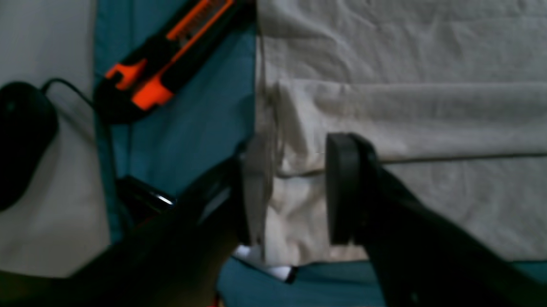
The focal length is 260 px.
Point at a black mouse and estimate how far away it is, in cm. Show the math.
Pixel: (15, 138)
Edges: (25, 82), (25, 191)
Apparent span = 191 − 82 = 109 px
Actual span ≈ 8.7 cm
Depth = focal length × actual span ÷ apparent span = 260 × 8.7 ÷ 109 = 20.8 cm
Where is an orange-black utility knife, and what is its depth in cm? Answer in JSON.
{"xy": [165, 62], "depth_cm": 18.9}
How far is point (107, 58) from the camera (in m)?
0.207
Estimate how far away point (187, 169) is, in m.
0.204
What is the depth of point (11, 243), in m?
0.207
